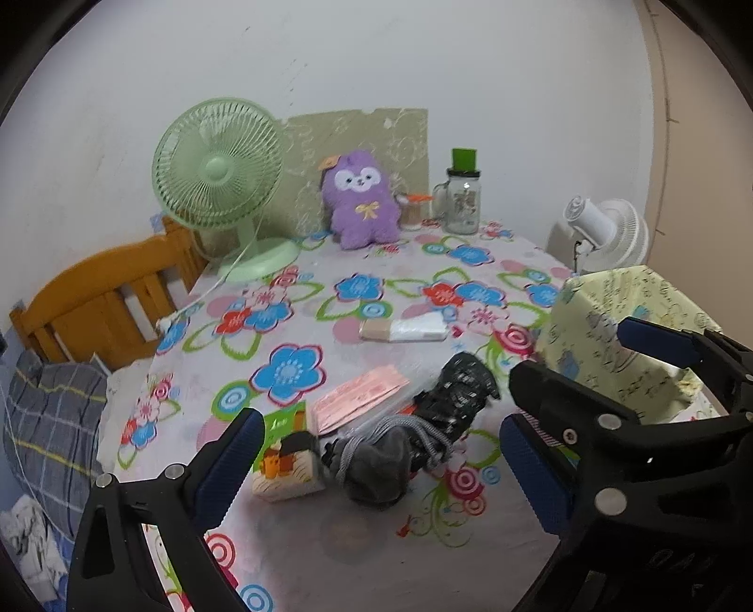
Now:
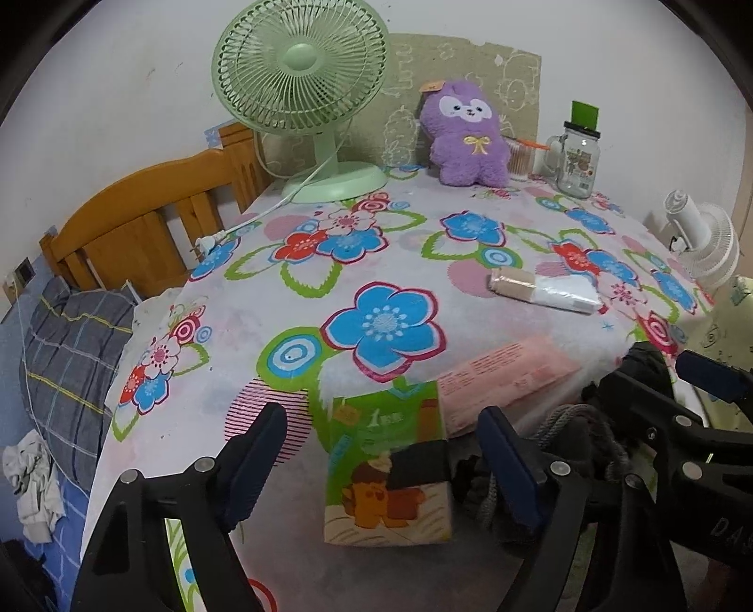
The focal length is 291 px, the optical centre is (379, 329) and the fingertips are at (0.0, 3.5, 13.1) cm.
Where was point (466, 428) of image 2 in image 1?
[329, 427]
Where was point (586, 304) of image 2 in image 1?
[433, 334]
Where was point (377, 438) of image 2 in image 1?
[275, 433]
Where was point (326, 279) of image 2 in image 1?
[251, 346]
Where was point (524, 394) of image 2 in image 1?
[362, 404]
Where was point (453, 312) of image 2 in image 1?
[333, 357]
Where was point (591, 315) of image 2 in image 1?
[444, 340]
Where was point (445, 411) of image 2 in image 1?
[315, 418]
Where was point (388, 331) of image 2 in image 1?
[290, 376]
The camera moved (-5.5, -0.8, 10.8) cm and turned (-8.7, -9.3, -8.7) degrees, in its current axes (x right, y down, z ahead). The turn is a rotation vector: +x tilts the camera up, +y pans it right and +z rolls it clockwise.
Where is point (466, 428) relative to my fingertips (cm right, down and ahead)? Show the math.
Same point in image 1: (329, 427)
Lens distortion: too large to triangulate
Estimated depth: about 13.3 cm
Right of the camera: about 4.3 cm
Down from the camera: about 4.9 cm
Offset = (right, down, depth) - fingertips = (4.3, 4.9, 13.3) - (0.0, 3.5, 13.1) = (4.3, 1.4, 0.2) cm
If I closed now, would that point be between the fingertips? maybe
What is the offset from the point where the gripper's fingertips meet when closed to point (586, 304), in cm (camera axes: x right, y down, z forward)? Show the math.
Same point in image 1: (433, 334)
Lens distortion: too large to triangulate
Estimated depth: about 19.1 cm
Right of the camera: about 16.7 cm
Down from the camera: about -2.0 cm
Offset = (right, down, depth) - fingertips = (16.7, -2.0, 19.1) - (0.0, 3.5, 13.1) = (16.7, -5.5, 6.0) cm
If I closed now, would that point be between the fingertips? no
